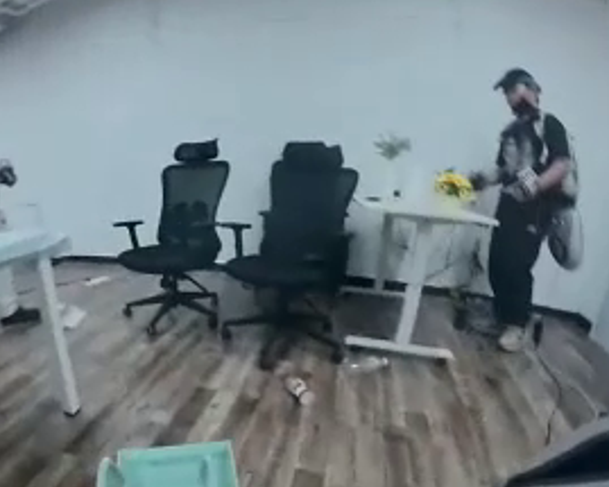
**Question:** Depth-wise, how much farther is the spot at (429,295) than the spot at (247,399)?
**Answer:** 1.75 m

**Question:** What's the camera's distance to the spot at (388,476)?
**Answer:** 1.03 m

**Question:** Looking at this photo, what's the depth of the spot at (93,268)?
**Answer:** 3.04 m

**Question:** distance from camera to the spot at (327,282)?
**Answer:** 1.59 m

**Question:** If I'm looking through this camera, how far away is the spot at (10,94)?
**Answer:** 2.93 m

